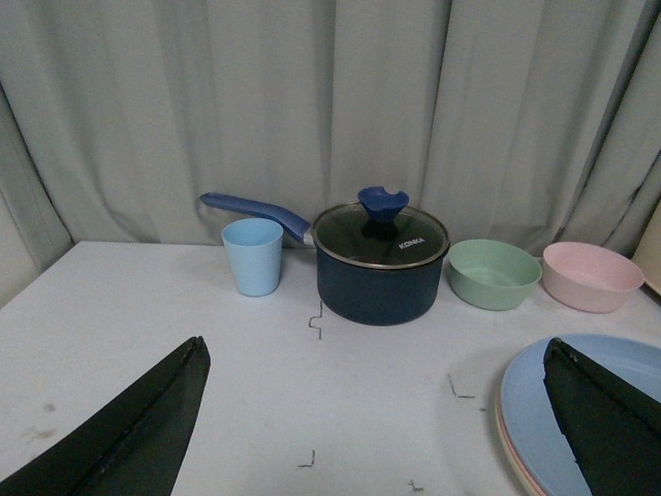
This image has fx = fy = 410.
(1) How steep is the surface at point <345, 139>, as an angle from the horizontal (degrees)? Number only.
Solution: 82
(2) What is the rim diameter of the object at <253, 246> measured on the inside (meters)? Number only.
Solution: 0.068
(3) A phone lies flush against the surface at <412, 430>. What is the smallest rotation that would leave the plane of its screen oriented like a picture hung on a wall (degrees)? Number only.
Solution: 90
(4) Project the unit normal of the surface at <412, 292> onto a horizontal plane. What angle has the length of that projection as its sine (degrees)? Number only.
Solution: 85
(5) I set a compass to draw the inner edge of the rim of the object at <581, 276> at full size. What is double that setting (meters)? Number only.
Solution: 0.114
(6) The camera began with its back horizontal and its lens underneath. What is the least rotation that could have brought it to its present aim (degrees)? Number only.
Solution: 60
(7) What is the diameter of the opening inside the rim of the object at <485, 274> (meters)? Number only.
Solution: 0.113
